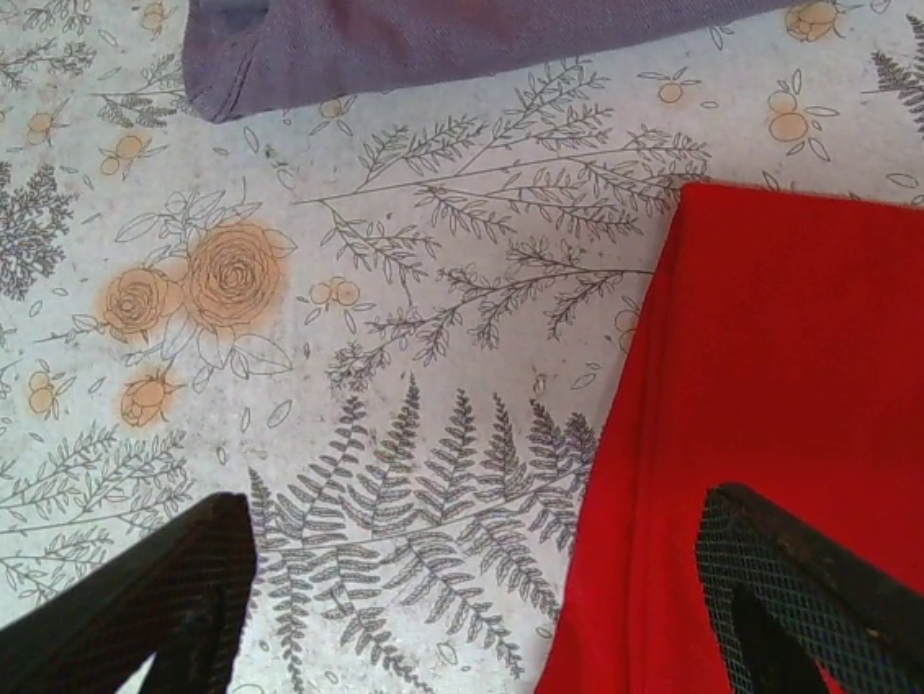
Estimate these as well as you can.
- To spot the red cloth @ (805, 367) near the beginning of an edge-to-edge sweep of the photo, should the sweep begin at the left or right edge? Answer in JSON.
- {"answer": "right"}
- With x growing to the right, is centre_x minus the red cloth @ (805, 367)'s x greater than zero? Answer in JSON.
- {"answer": "no"}
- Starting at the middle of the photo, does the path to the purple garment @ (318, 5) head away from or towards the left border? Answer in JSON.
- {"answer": "towards"}
